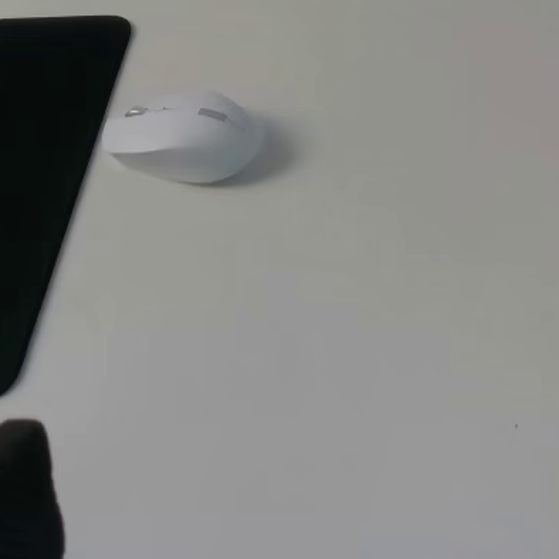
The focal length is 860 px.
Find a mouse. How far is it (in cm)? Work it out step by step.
Pixel: (183, 139)
Opposite edges: (102, 147), (261, 132)
Apparent size = sqrt((261 - 102)^2 + (147 - 132)^2) = 160 px
Physical size: about 9.3 cm
Depth = focal length * physical size / apparent size = 860 * 9.3 / 160 = 50.0 cm
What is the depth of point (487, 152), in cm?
52.2
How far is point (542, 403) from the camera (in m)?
0.412
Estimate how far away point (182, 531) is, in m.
0.379
